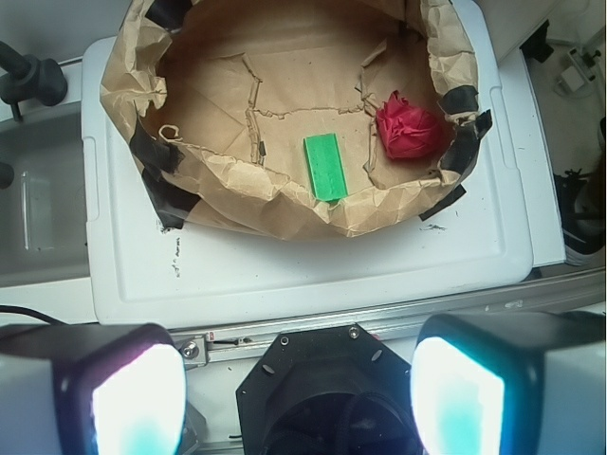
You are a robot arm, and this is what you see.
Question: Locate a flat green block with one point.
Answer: column 326, row 166

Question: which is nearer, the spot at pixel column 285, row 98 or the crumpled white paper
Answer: The camera can't see the crumpled white paper from here.

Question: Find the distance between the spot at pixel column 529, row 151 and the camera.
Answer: The spot at pixel column 529, row 151 lies at roughly 300 millimeters from the camera.

